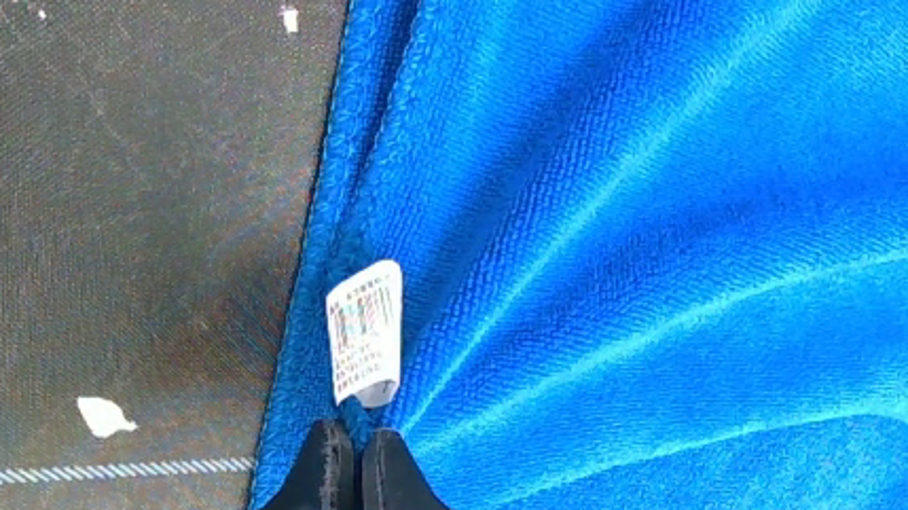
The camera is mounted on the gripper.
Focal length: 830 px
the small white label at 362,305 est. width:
12 millimetres.
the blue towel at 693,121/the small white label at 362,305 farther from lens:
The blue towel.
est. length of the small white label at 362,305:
23 millimetres.
